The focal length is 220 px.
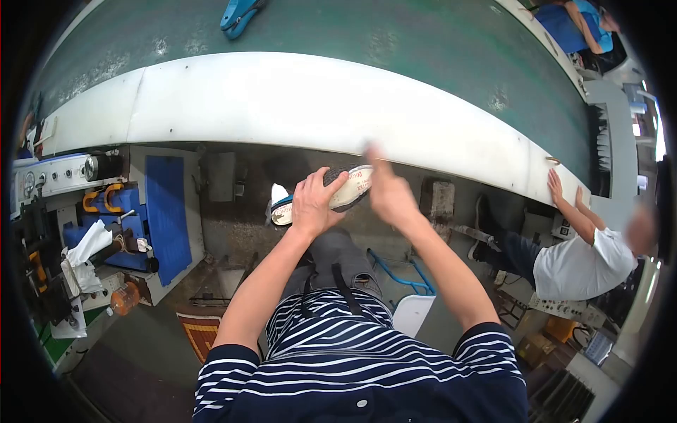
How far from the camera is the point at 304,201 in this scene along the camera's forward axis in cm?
42.8

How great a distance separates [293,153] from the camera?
119.7 cm

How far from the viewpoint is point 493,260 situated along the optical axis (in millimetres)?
1358

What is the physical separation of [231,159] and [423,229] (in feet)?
3.245

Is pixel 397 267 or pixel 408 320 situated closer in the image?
pixel 408 320

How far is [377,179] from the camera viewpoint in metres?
0.395

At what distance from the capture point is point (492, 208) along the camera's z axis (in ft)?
4.758

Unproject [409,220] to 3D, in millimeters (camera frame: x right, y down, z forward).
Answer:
(119, 19, 372)

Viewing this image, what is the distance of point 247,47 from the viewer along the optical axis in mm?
428

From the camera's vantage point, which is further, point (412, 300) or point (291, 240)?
point (412, 300)

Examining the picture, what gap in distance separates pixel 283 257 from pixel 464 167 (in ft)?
1.809

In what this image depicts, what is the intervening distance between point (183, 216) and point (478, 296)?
120.5cm

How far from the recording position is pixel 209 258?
1.152 m

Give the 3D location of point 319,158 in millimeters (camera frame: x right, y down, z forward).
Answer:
(-134, -303, 1257)

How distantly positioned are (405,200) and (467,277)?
182 mm

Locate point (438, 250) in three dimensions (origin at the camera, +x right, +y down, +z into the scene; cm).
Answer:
(17.0, 7.1, 35.6)

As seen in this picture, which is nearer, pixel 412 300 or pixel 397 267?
pixel 412 300

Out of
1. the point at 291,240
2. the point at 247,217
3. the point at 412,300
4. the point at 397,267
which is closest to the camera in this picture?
the point at 291,240

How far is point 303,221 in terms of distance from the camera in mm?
427

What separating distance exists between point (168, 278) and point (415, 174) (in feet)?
5.131

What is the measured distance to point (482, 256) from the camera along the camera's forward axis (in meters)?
1.443

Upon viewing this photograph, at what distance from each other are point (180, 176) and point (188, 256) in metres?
0.417

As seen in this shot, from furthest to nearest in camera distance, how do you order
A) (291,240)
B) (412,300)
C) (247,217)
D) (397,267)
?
(397,267)
(247,217)
(412,300)
(291,240)
